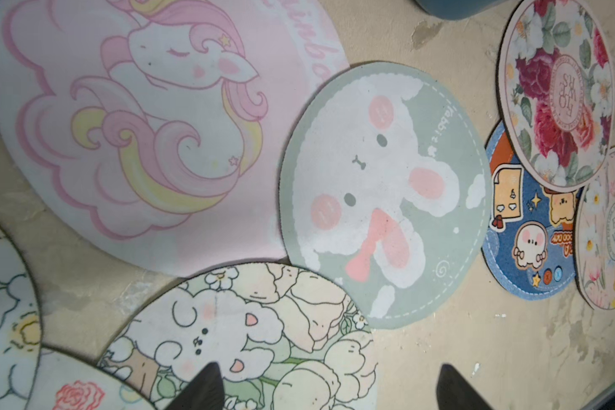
From the camera's view, which side of the white bunny @ (260, 357) should I push, left or right, to slide it away from the unicorn @ (143, 105)?
left
Compared with the white bunny @ (260, 357), which side edge of the frame is the unicorn @ (143, 105) closer to, left or right?
left
Turn the image a quarter turn anticlockwise: which of the white bunny @ (260, 357) or the unicorn @ (143, 105) is then nearer the left-hand edge?
the unicorn
If the items were numbered upward starting from the bottom of the picture, which of the unicorn @ (143, 105) or the white bunny @ (260, 357) gets the smaller number?
the white bunny
